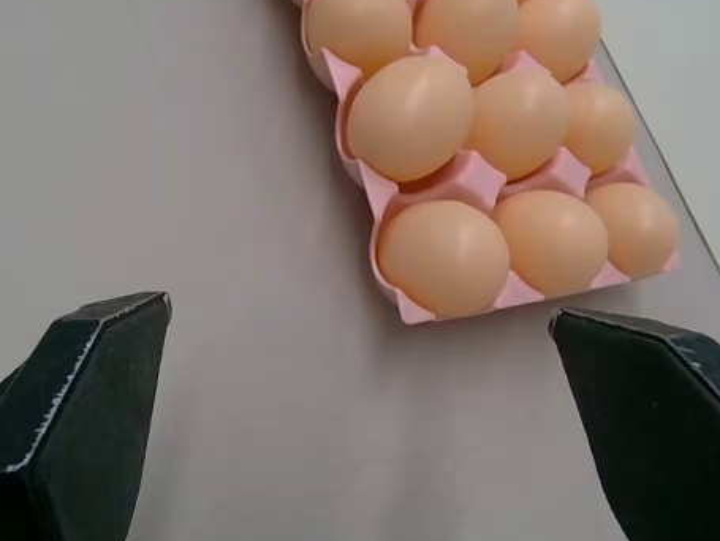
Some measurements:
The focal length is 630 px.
[request] So how far away from us is the spot at (602, 109) in this picture? Answer in a sentence.
[reply] The z-distance from the camera to the spot at (602, 109) is 255 millimeters.
[request] What is the depth value of the spot at (304, 350)? Answer in a sentence.
[reply] The camera sees the spot at (304, 350) at a depth of 204 millimeters.
[request] What's the depth to the spot at (515, 252)? Answer in a sentence.
[reply] As far as I can tell, the spot at (515, 252) is 221 millimeters from the camera.
[request] Which is nearer in depth, the spot at (282, 48) or the spot at (603, 416)? Answer in a sentence.
[reply] Between the spot at (282, 48) and the spot at (603, 416), the lens is nearest to the spot at (603, 416).
[request] How far away from the viewer does the spot at (613, 65) sit? Tell me briefly.
[reply] The scene depth at the spot at (613, 65) is 356 millimeters.
[request] the depth at the spot at (426, 222)? Answer in a sentence.
[reply] In this image, the depth of the spot at (426, 222) is roughly 205 millimeters.
[request] I'm wondering how far the spot at (613, 65) is from the spot at (515, 252). Answer in a sentence.
[reply] Going straight from the spot at (515, 252) to the spot at (613, 65) covers 194 millimeters.
[request] what's the real distance the spot at (603, 416) to the spot at (426, 222)
Answer in a sentence.
[reply] Going straight from the spot at (603, 416) to the spot at (426, 222) covers 121 millimeters.
